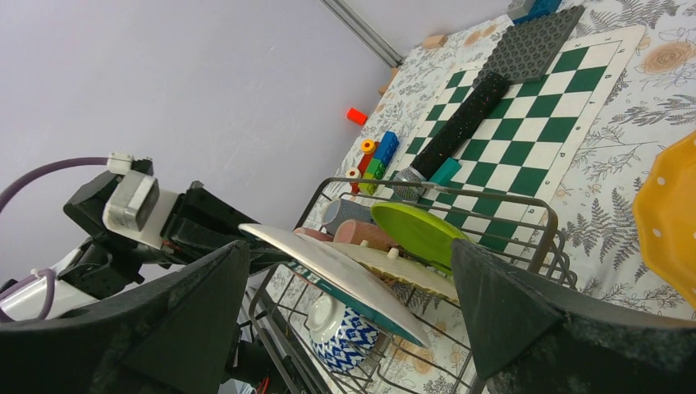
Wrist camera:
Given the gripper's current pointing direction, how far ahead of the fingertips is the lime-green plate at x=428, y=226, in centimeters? 10.6 centimeters along the approach axis.
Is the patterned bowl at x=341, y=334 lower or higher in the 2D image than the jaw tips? In the 2D image, the patterned bowl at x=341, y=334 appears lower than the jaw tips.
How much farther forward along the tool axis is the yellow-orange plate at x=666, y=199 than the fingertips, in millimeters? Close to 104 millimeters.
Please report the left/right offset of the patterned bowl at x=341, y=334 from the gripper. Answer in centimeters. Just about 1.1 centimeters to the left.
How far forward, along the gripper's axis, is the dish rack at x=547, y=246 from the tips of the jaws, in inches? 1.9 inches in the pointing direction.
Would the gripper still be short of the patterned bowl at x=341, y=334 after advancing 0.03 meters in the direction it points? Yes
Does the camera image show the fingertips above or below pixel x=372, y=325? The fingertips appear above pixel x=372, y=325 in the camera image.
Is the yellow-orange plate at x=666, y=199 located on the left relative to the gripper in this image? No
